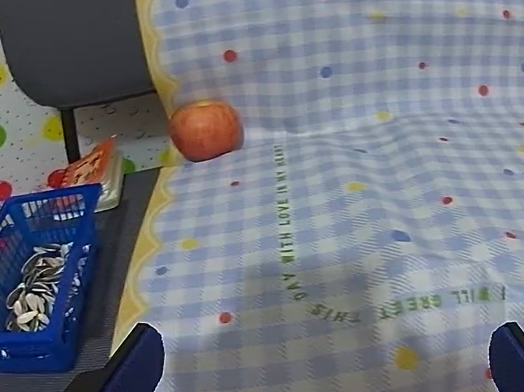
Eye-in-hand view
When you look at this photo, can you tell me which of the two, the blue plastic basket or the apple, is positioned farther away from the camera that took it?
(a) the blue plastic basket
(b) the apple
b
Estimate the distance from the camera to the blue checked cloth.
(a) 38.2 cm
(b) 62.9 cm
a
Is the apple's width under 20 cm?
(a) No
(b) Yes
b
